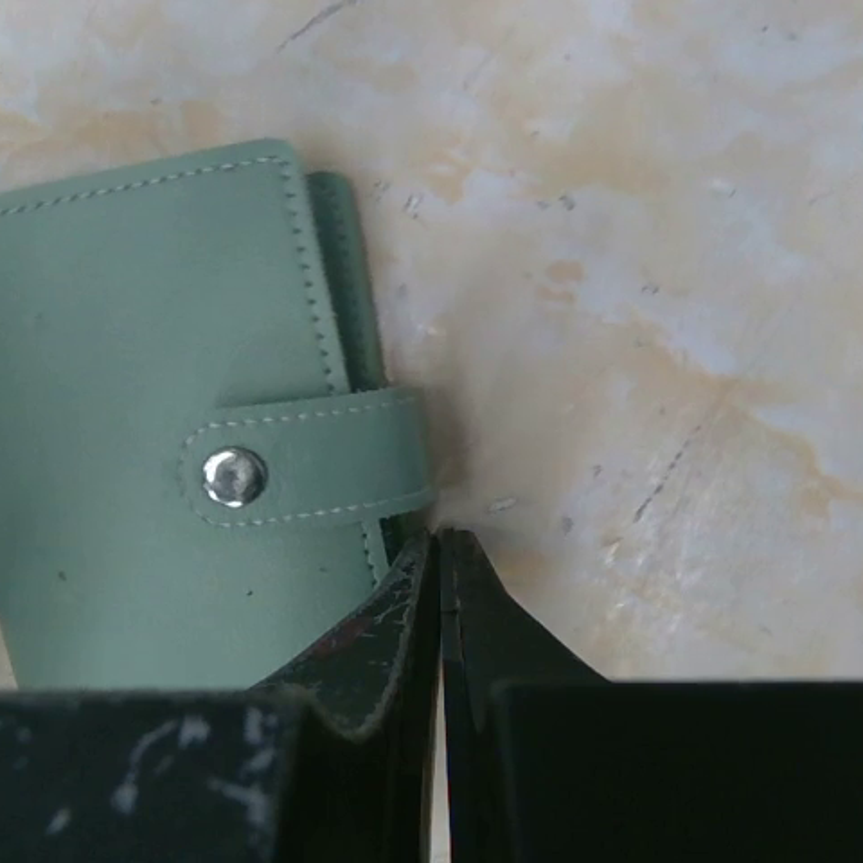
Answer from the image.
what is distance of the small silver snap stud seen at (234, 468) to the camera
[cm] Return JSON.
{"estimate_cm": 13.0}
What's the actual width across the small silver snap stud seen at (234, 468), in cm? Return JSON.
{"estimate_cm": 1.0}
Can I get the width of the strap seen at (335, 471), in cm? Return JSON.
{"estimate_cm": 2.1}
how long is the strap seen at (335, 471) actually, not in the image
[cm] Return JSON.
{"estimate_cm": 4.1}
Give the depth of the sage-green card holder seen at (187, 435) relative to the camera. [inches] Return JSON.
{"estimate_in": 5.3}
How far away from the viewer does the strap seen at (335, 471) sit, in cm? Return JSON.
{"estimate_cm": 13.0}
